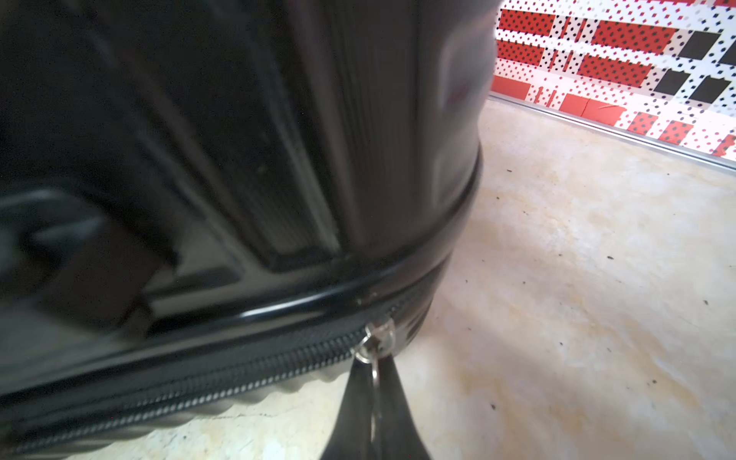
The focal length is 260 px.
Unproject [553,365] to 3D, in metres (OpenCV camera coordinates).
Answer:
(0.113, 0.078, 0.156)

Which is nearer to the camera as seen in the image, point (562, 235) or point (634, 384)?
point (634, 384)

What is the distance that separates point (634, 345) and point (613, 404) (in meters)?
0.041

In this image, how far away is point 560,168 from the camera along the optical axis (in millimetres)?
266

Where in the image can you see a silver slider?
(376,339)

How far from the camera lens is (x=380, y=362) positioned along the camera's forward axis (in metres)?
0.084

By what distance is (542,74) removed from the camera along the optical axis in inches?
13.99

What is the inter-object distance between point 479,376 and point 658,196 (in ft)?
0.775

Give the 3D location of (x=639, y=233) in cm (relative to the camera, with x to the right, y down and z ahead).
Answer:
(22.0, 0.5, 20.9)

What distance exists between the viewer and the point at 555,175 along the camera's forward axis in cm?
26.0

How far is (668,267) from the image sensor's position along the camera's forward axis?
18.9 centimetres

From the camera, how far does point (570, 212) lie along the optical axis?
228mm

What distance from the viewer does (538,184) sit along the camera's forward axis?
0.254 meters

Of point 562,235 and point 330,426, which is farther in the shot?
point 562,235

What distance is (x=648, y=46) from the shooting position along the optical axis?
0.274 m

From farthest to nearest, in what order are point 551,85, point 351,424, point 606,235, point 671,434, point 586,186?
point 551,85 > point 586,186 > point 606,235 > point 671,434 > point 351,424

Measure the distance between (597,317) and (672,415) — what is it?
5.2 centimetres

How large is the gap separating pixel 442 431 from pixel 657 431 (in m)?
0.110
